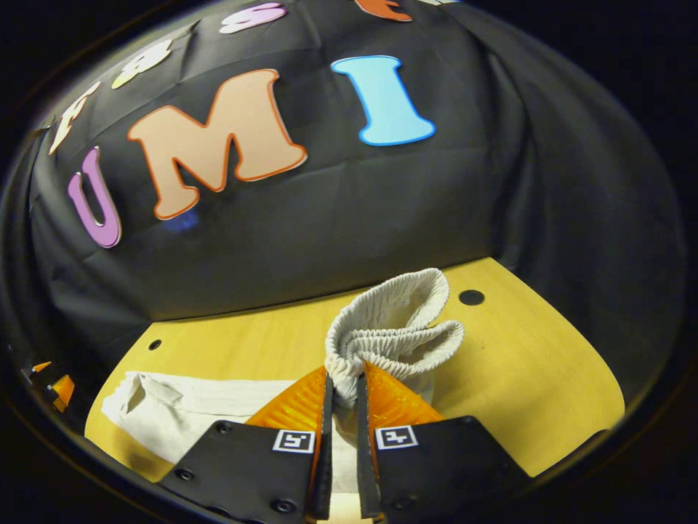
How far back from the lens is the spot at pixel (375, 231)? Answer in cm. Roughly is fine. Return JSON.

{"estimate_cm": 47}

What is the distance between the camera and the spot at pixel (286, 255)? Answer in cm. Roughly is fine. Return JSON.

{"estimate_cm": 48}

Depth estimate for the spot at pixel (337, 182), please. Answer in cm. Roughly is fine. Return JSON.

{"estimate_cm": 41}

